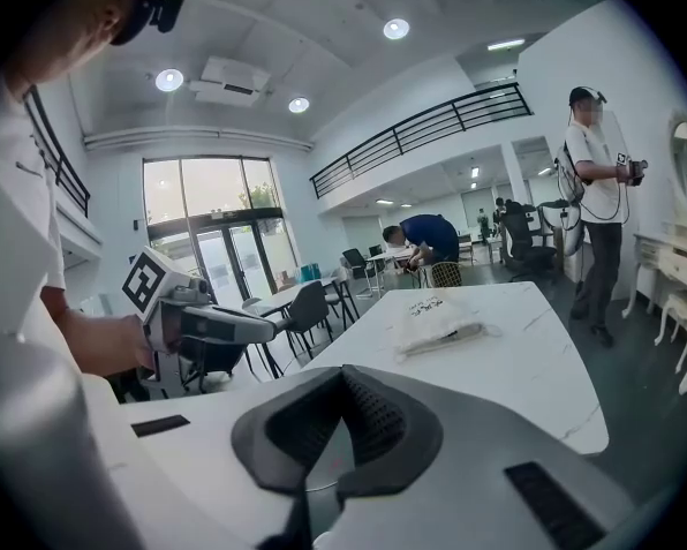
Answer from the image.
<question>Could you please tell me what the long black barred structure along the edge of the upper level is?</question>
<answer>A metal railing.</answer>
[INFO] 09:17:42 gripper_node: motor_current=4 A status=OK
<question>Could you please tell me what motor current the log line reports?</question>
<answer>The log line reports a motor current of 4 A.</answer>
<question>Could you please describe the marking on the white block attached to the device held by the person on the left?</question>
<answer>It has a black and white square marker pattern on it.</answer>
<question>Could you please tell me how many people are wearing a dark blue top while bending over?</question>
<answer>There is one person in a dark blue top bending over.</answer>
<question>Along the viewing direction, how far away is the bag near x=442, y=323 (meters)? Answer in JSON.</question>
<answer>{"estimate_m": 0.45}</answer>
